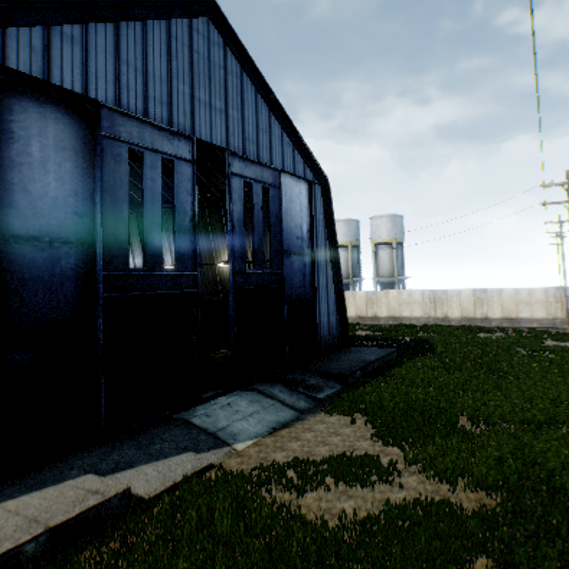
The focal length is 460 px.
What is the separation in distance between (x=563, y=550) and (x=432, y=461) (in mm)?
4247

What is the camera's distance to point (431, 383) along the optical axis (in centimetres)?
2236

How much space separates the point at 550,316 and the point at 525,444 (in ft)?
109

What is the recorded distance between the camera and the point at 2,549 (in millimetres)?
8649

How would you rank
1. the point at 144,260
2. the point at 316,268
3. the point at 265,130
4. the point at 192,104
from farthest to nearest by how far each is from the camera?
the point at 316,268 → the point at 265,130 → the point at 192,104 → the point at 144,260

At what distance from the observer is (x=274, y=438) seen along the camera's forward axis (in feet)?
52.8

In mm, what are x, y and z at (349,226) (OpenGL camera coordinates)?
(8230, 7570, -58453)

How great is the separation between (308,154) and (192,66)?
10428 millimetres

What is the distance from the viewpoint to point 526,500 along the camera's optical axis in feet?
35.6

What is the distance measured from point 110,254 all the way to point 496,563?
41.1 ft

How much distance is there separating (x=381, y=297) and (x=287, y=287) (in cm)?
2755

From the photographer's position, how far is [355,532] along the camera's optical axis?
9.88 metres

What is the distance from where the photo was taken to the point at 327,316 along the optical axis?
96.2 feet

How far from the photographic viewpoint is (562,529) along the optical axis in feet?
31.8

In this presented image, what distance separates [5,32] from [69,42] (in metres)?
2.03

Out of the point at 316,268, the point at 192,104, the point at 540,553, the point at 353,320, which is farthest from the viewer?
the point at 353,320

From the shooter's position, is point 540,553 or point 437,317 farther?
point 437,317

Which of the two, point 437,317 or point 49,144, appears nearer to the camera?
point 49,144

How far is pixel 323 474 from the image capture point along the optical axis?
40.9 ft

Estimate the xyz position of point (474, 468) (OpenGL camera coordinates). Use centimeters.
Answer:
(486, -466, -1232)

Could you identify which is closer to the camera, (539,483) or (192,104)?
(539,483)

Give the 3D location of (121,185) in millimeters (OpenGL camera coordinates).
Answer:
(-5404, 3347, -14975)

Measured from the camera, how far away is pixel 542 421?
16.3 meters
